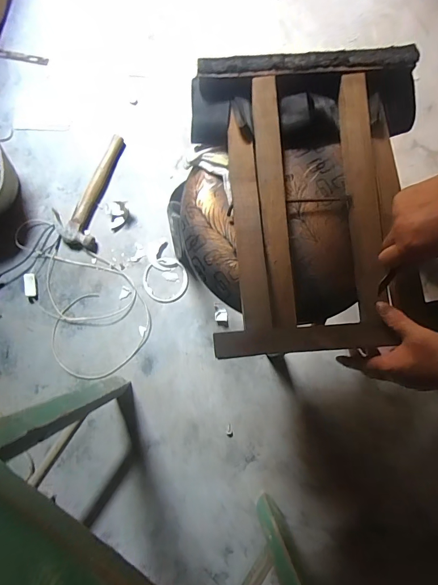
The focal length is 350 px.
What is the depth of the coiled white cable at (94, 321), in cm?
94.5
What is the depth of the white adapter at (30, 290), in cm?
95.0
